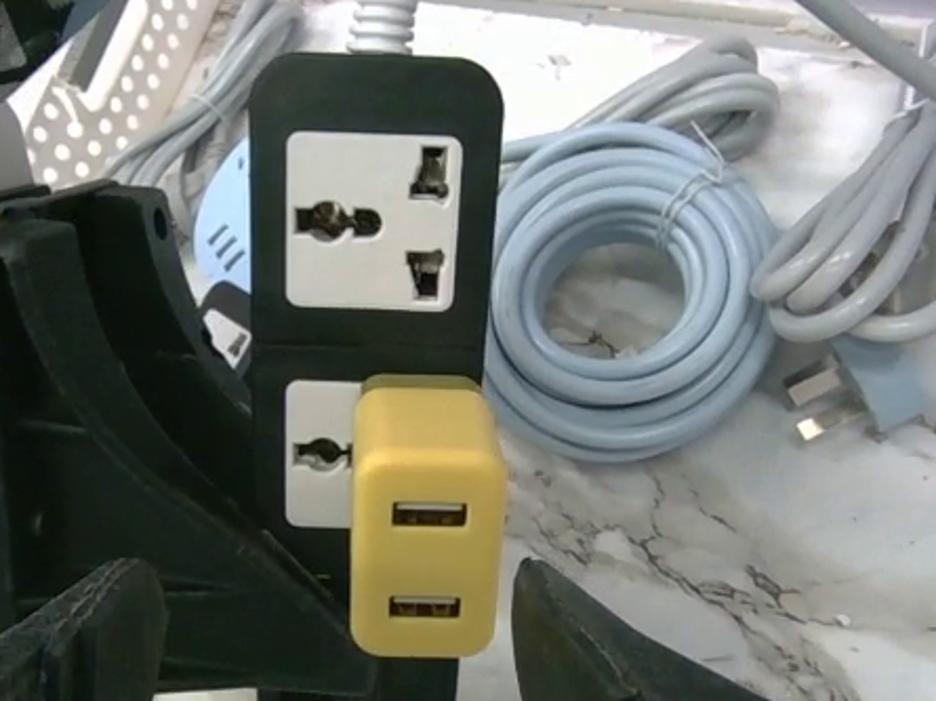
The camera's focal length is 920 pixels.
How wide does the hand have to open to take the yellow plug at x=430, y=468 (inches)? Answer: Around 1 inch
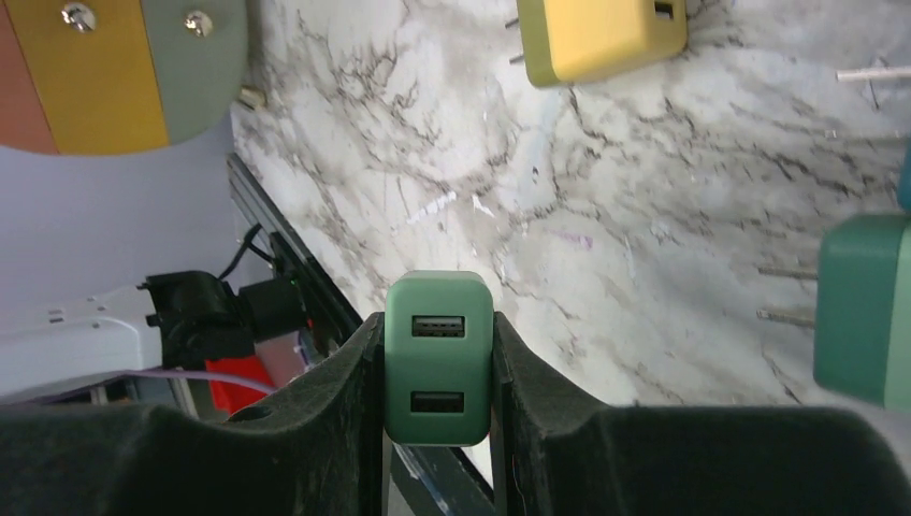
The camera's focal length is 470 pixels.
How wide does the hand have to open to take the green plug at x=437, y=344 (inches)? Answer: Around 1 inch
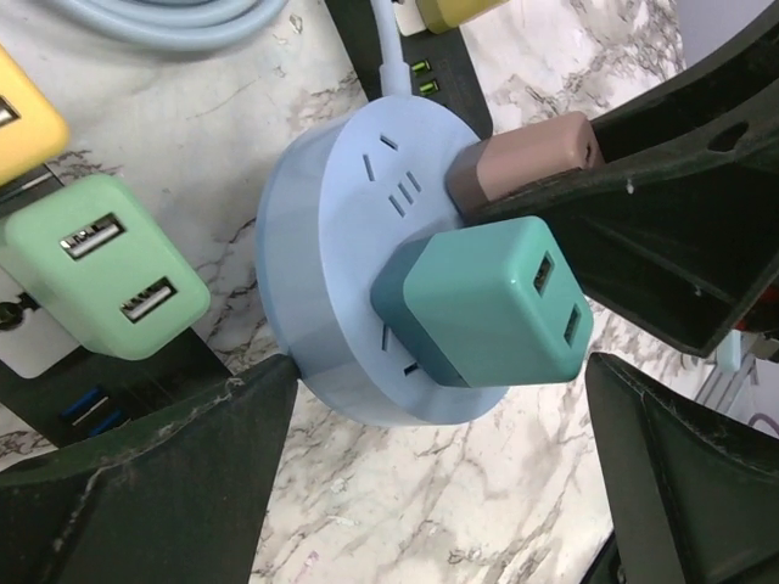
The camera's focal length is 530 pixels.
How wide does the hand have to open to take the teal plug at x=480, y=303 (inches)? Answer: Around 2 inches
